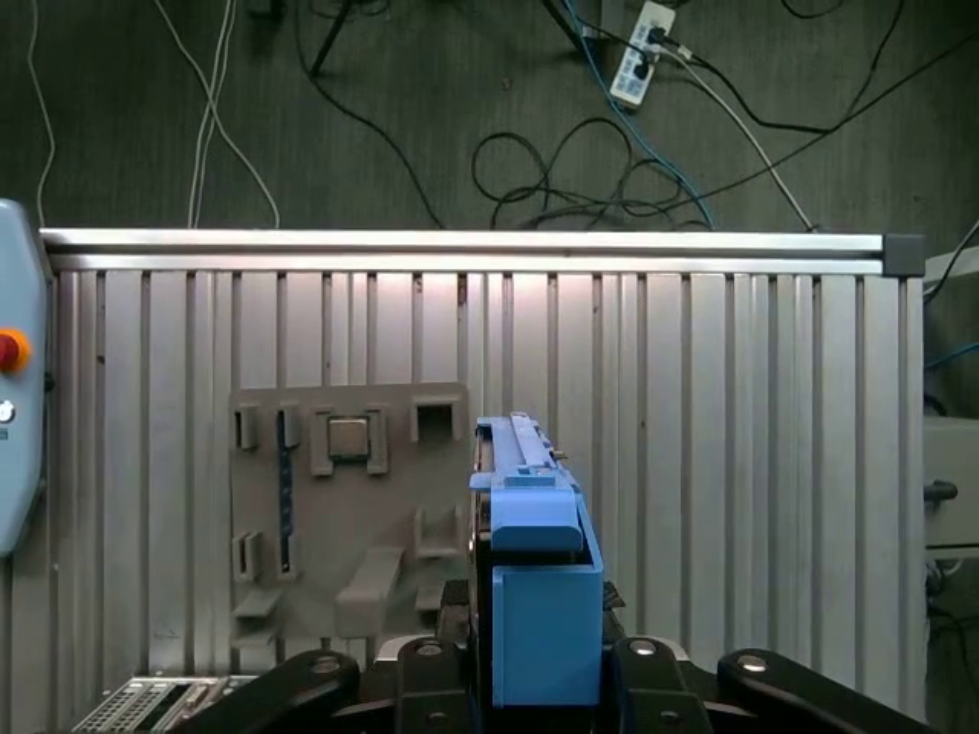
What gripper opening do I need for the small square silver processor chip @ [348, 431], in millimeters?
~34 mm.
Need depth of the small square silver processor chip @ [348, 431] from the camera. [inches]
~20.2 in.
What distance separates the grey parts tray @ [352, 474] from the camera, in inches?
~20.7 in.
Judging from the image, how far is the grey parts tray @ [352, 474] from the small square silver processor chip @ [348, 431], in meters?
~0.040 m.
